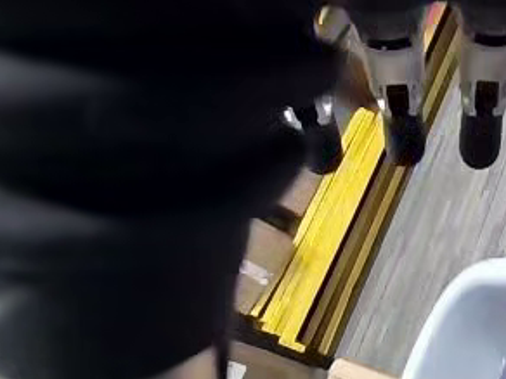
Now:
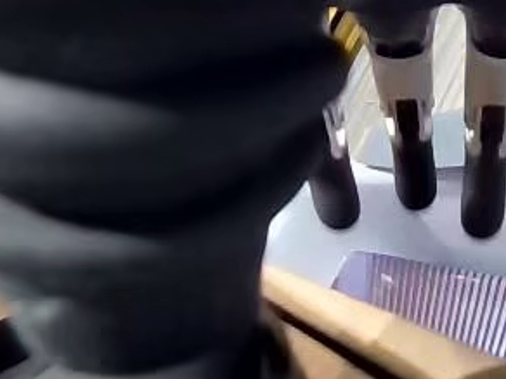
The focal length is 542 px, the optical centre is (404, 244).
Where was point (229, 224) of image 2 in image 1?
on the gripper
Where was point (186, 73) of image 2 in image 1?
on the gripper
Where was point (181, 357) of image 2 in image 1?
on the gripper
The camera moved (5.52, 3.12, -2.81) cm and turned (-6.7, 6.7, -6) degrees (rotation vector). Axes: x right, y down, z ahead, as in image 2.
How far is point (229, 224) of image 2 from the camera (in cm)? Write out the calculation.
Match in image 1: it moves with the camera, so can't triangulate
Depth ~ 6.8 cm
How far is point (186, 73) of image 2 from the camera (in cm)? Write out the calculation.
Match in image 1: it moves with the camera, so can't triangulate
Depth ~ 5.8 cm
